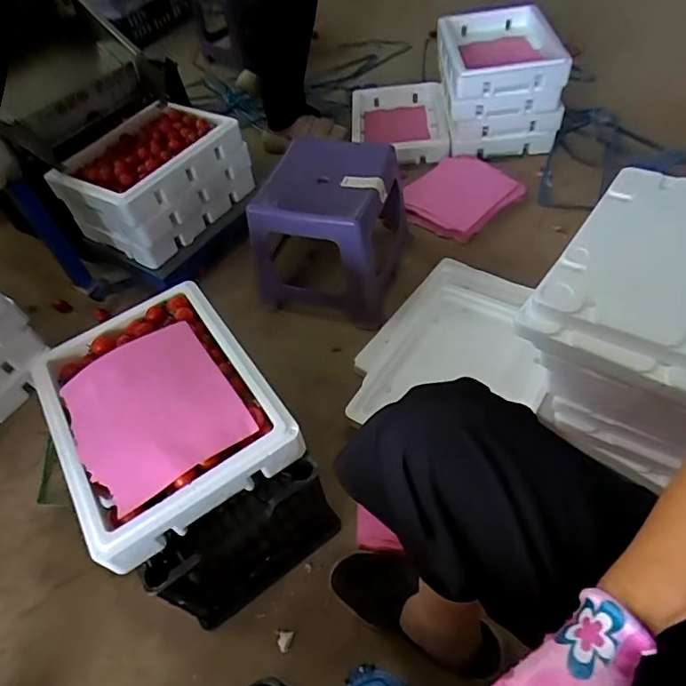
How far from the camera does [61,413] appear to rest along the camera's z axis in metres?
0.67

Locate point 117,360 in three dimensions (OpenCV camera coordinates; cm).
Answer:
(-30.5, 2.3, 68.6)

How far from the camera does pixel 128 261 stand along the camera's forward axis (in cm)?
121.0

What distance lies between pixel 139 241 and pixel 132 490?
667 mm

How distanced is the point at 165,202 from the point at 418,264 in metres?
0.58

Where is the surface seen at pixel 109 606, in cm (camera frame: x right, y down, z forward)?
(-35.2, 39.8, 76.6)

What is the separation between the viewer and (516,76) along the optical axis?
117.2cm

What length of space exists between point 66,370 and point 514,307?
77.2 cm

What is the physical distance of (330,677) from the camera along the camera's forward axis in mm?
692

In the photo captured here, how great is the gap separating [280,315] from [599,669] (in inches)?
35.06

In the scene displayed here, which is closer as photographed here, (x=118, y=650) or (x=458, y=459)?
(x=458, y=459)

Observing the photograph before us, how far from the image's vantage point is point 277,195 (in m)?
1.19

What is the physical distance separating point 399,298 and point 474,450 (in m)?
0.80

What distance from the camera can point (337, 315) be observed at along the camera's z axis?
107.9 centimetres

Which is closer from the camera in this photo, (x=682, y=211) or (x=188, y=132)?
(x=682, y=211)

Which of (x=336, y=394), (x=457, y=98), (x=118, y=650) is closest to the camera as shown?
(x=118, y=650)

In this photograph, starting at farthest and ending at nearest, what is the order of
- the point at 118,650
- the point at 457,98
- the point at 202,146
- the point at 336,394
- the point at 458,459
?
the point at 457,98
the point at 202,146
the point at 336,394
the point at 118,650
the point at 458,459

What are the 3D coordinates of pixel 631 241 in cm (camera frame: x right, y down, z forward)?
(41.3, -14.6, 72.7)

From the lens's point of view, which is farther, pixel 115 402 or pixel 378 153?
pixel 378 153

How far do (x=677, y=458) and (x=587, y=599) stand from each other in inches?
18.66

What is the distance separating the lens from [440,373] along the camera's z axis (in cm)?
94.7

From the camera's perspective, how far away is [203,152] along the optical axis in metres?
1.14

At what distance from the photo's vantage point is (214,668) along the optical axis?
0.71 metres
